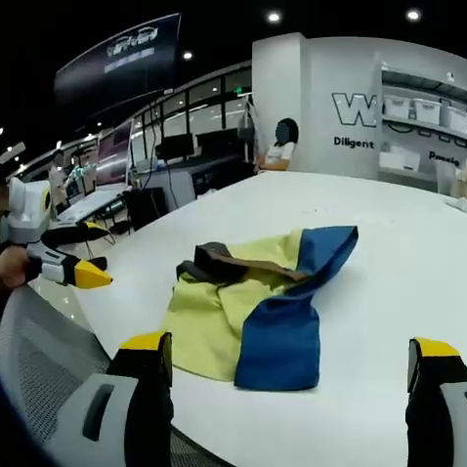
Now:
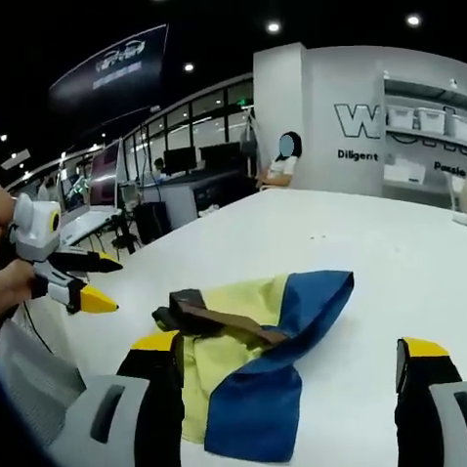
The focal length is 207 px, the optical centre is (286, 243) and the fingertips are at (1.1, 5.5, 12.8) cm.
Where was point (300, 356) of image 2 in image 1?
[318, 289]
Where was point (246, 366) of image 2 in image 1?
[274, 297]
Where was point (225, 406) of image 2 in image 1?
[256, 334]
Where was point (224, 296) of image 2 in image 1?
[246, 248]
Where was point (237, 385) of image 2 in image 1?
[268, 312]
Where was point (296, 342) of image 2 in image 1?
[313, 280]
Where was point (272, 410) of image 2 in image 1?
[297, 338]
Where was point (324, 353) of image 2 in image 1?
[336, 295]
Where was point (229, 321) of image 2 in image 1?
[253, 265]
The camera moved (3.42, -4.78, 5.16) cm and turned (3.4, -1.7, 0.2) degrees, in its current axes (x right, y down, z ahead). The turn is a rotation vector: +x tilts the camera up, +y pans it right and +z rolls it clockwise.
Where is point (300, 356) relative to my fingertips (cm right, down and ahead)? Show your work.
Same point in image 1: (318, 289)
Lens distortion: too large to triangulate
Depth by eye ≈ 19.3 cm
Right of the camera ≈ 1.5 cm
Down from the camera ≈ 11.7 cm
Offset = (right, down, depth) - fingertips = (1.5, 11.7, 19.3) - (1.1, 5.5, 12.8) = (0.4, 6.2, 6.5) cm
Would the fingertips close on that exact spot? no
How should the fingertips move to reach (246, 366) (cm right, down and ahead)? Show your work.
Same point in image 1: (274, 297)
Lens distortion: too large to triangulate
Depth by eye ≈ 17.9 cm
Right of the camera ≈ -4.0 cm
Down from the camera ≈ 12.4 cm
Offset = (right, down, depth) - fingertips = (-4.0, 12.4, 17.9) - (1.1, 5.5, 12.8) = (-5.1, 6.9, 5.1) cm
Would the fingertips close on that exact spot? no
